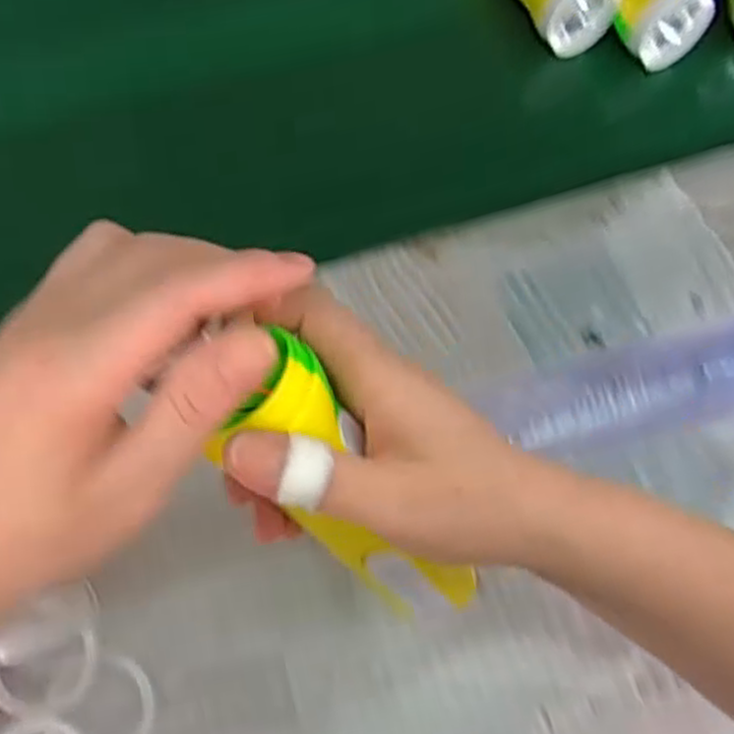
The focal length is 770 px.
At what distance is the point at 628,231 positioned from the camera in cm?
49.8

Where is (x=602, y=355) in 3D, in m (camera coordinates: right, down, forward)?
(0.134, -0.005, 0.468)

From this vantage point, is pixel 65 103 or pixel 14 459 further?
pixel 65 103

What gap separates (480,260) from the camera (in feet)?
1.57

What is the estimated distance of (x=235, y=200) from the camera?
24.84 inches

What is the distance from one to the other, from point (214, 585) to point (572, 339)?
25.2 cm

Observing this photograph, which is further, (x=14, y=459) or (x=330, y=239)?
(x=330, y=239)

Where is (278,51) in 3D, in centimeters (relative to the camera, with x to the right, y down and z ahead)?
(-7.0, -24.1, 60.8)

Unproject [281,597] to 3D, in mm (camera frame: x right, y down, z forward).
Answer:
(-44, 118, 387)

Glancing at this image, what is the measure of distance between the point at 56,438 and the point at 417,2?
48.6 centimetres

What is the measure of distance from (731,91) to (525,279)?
0.783ft

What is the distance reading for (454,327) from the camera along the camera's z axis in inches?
18.22

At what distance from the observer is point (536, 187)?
1.917 ft

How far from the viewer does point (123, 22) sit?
1.944 ft

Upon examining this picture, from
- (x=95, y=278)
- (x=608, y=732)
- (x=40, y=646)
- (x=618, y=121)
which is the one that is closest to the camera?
(x=95, y=278)

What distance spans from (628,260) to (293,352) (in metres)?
0.30

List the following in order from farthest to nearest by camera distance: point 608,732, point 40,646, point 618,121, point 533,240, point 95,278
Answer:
1. point 618,121
2. point 533,240
3. point 608,732
4. point 40,646
5. point 95,278

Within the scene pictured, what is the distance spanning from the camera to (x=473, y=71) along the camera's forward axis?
0.58 meters

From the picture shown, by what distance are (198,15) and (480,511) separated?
19.36 inches

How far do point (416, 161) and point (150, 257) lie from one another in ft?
1.31

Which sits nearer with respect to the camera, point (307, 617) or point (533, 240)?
point (307, 617)

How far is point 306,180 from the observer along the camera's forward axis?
623mm

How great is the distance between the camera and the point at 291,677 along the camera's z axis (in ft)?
1.23
